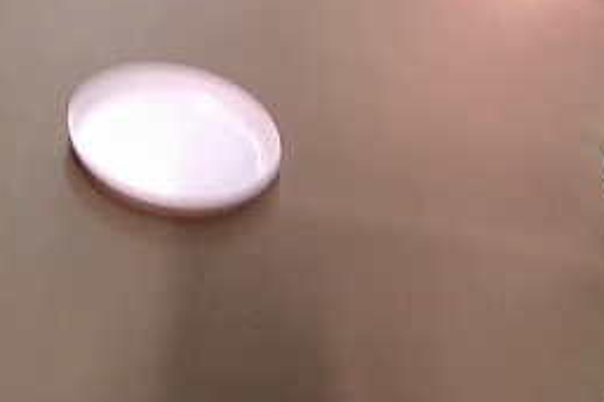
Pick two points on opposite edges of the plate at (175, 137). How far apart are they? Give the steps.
Physical size ≈ 18.6 cm
Edges: (71, 139), (278, 139)
Apparent size = 278 − 71 = 207 px
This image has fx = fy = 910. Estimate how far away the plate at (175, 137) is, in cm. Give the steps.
Depth = focal length × physical size ÷ apparent size = 910 × 18.6 ÷ 207 = 81.8 cm
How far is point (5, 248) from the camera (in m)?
0.682
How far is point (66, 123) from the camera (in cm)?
81.9
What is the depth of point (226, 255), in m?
0.750
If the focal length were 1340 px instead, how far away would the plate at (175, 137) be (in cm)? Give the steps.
Depth = focal length × physical size ÷ apparent size = 1340 × 18.6 ÷ 207 = 120.4 cm
